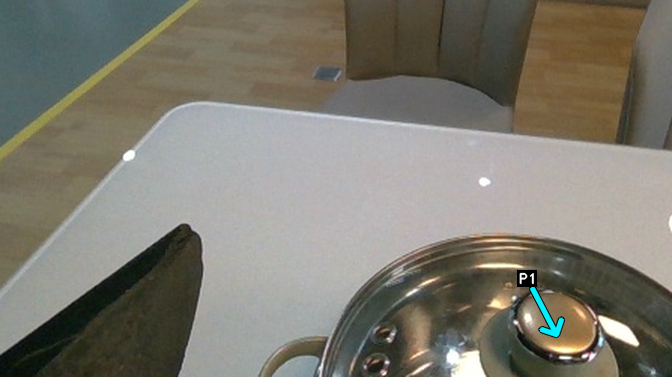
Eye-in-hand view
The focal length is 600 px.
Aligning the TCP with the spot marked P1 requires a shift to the right.
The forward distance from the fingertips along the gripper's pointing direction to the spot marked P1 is 120 mm.
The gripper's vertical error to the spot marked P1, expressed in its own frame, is 159 mm down.
